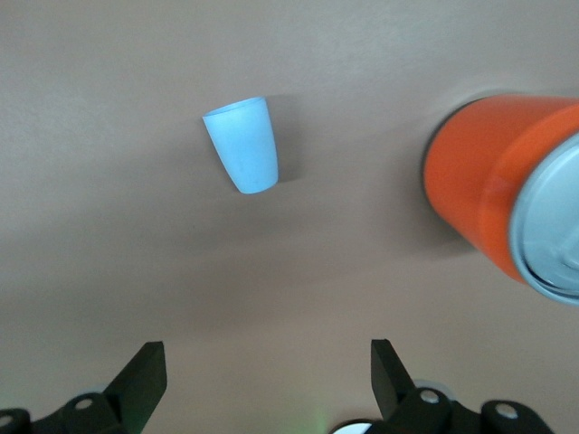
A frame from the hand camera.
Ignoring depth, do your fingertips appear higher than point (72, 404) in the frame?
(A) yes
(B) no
(A) yes
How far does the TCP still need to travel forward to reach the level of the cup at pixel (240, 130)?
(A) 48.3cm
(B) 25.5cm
(B) 25.5cm
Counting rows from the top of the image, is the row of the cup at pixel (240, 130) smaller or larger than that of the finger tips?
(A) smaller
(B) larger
(A) smaller
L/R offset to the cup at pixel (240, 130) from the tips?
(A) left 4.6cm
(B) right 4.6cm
(A) left 4.6cm
